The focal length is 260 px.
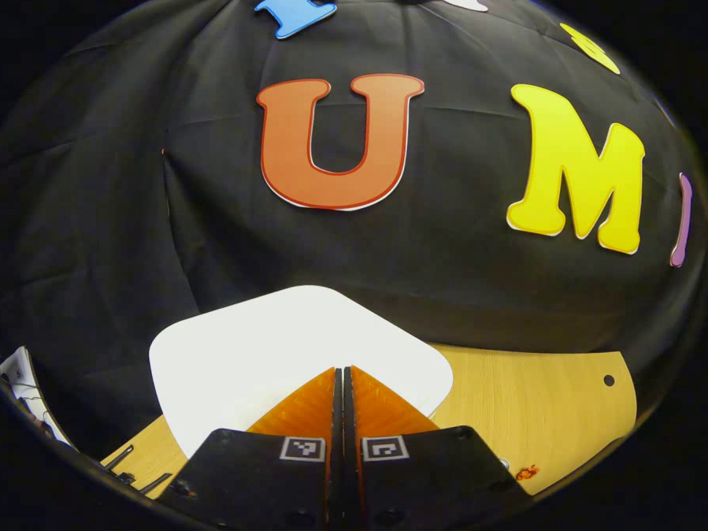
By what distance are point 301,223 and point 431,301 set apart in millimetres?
280

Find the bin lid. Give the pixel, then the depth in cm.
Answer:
(253, 346), 18.7 cm

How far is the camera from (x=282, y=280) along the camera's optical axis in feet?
1.654

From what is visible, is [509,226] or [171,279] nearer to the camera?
[509,226]

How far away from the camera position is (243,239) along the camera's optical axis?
47.8 cm

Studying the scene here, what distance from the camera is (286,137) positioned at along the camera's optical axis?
37.8 cm

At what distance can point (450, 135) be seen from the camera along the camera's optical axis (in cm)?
30.8

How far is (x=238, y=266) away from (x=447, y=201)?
0.452 meters

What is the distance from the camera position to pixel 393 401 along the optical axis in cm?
10.5

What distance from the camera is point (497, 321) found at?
419 millimetres

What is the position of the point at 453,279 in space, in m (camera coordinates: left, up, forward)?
(-0.167, -0.026, 0.399)

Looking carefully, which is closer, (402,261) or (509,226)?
(509,226)

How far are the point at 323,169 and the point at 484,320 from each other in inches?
16.76

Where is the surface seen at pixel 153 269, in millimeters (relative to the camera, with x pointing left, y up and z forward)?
(471, -11, 457)

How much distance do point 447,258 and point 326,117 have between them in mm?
334

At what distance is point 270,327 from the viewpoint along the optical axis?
20.5 cm

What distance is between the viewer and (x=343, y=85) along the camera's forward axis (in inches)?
12.74

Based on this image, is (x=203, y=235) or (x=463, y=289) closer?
(x=463, y=289)
